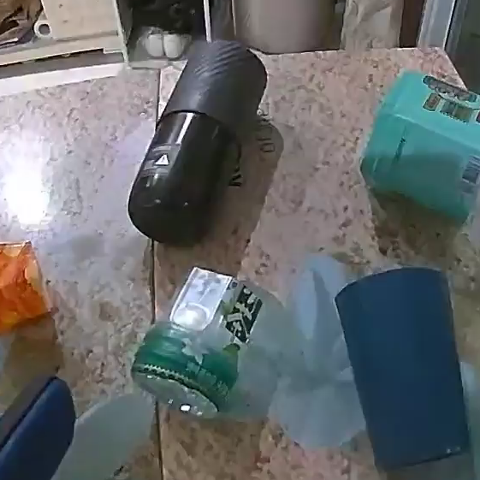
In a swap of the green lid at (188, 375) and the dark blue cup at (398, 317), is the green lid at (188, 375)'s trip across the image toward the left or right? Right
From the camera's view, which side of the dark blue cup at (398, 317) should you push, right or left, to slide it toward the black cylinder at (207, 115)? Right
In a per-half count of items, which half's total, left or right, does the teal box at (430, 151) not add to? Left
